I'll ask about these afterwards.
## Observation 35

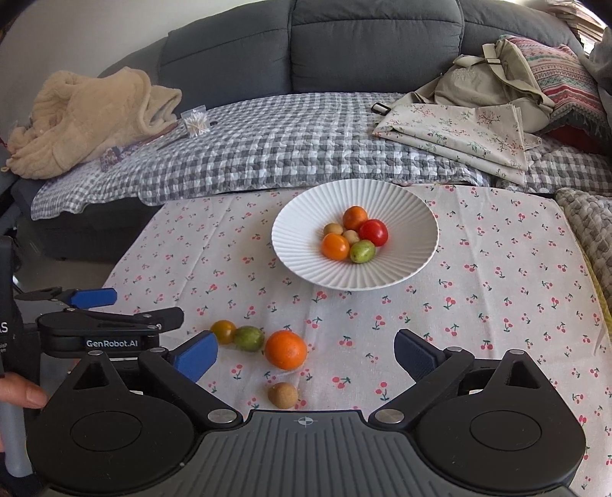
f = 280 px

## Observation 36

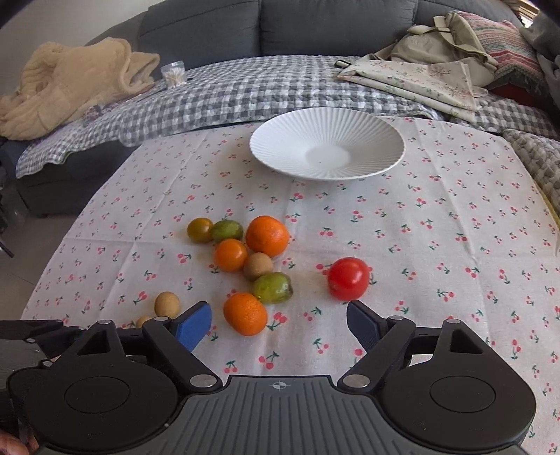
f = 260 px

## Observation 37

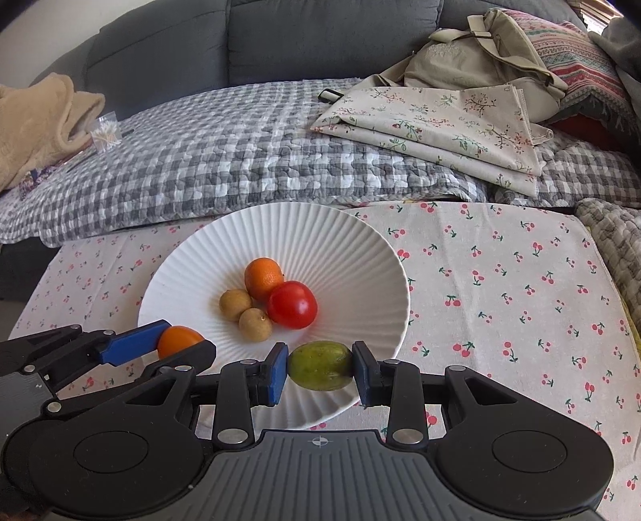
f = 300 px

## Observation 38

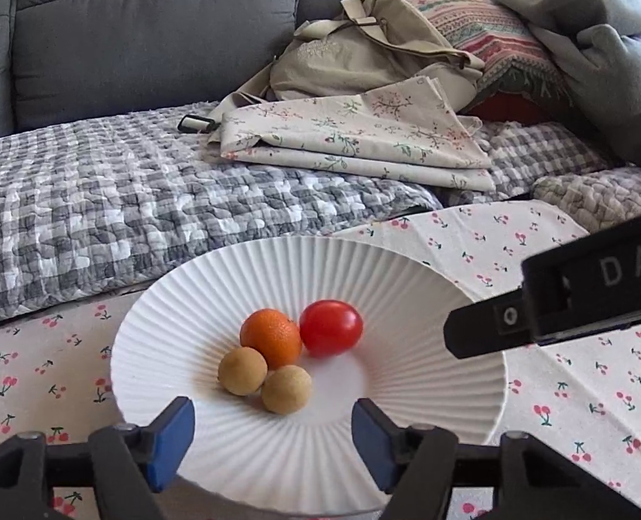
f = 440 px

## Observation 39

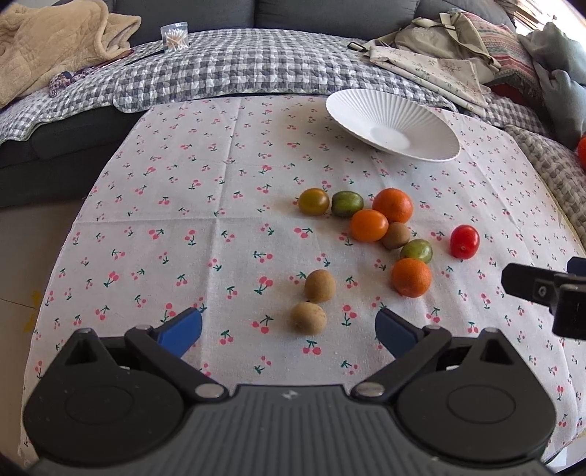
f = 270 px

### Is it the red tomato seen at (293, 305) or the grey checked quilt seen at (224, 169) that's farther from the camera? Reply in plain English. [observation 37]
I think the grey checked quilt.

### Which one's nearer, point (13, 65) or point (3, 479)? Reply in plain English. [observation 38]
Point (3, 479), it seems.

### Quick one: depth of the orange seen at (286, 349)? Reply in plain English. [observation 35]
Around 10.5 inches.

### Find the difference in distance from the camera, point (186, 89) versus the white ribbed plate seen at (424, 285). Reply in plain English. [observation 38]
17.7 inches farther.

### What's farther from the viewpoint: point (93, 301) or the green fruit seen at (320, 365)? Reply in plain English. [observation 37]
Point (93, 301) is the more distant one.

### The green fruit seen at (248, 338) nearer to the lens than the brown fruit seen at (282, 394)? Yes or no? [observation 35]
No.

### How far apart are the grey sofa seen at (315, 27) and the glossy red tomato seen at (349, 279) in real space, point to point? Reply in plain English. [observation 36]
approx 36.4 inches

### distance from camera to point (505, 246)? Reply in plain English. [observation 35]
Estimated at 13.3 inches.

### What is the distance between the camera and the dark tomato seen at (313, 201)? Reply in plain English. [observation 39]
Its depth is about 10.8 inches.

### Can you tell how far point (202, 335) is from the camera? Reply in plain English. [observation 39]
8.0 inches.

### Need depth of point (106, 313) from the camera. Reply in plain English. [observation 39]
8.1 inches from the camera.

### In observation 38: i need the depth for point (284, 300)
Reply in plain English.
11.5 inches or so.

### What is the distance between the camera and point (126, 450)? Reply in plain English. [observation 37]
Approximately 1.8 inches.

